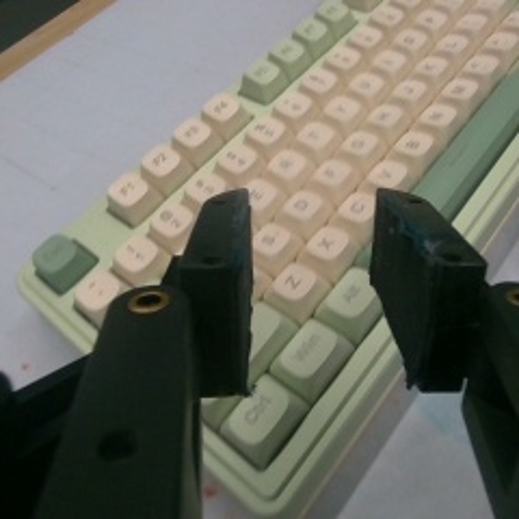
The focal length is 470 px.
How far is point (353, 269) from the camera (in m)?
0.158
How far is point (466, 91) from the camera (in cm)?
19.5
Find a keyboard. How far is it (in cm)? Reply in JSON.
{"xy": [416, 96], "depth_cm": 19.9}
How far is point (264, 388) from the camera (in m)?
0.139
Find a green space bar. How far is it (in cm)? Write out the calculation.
Location: (455, 176)
Edges: (465, 127), (500, 153)
Size in pixels = √((500 - 465)² + (153 - 127)²) = 44 px
Physical size ≈ 1.7 cm
Depth = focal length × physical size / size in pixels = 470 × 1.7 / 44 = 18.2 cm
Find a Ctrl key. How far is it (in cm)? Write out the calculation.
Location: (267, 416)
Edges: (240, 452), (286, 390)
Size in pixels = √((286 - 240)² + (452 - 390)²) = 77 px
Physical size ≈ 2.2 cm
Depth = focal length × physical size / size in pixels = 470 × 2.2 / 77 = 13.4 cm
